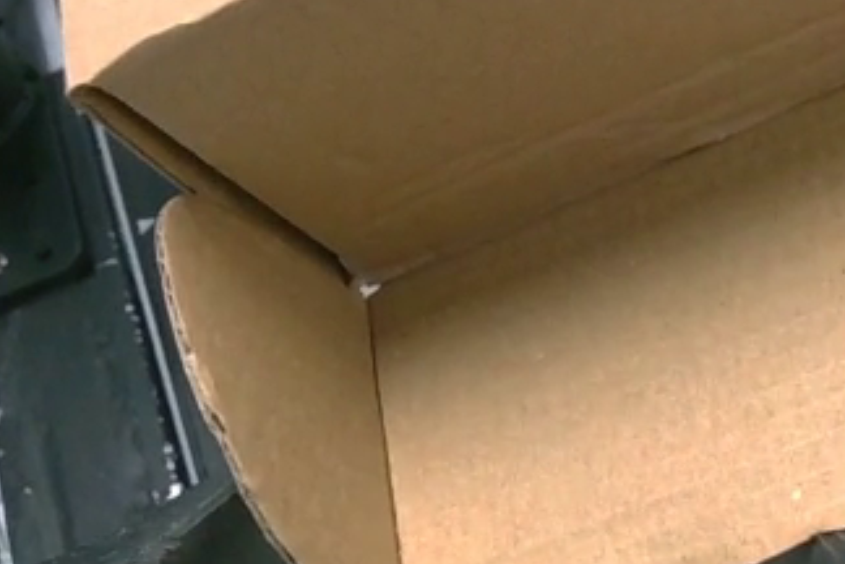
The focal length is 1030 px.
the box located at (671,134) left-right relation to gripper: Right.
